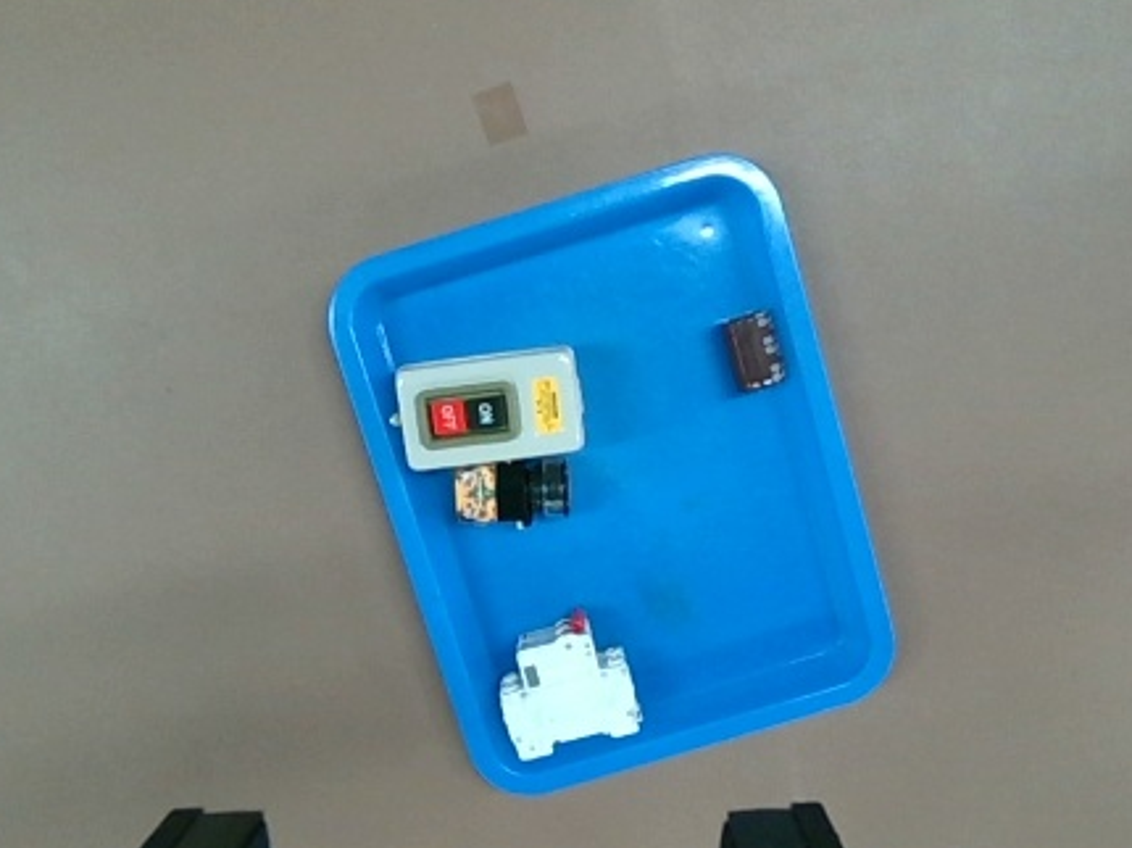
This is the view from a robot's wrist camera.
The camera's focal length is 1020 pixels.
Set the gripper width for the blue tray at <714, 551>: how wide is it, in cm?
It measures about 26.2cm.
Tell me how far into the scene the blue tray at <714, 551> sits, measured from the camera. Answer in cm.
62.6cm from the camera.
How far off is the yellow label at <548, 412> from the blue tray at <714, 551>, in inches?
Around 5.7in, point to point.
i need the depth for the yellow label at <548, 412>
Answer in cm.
Roughly 55.9cm.
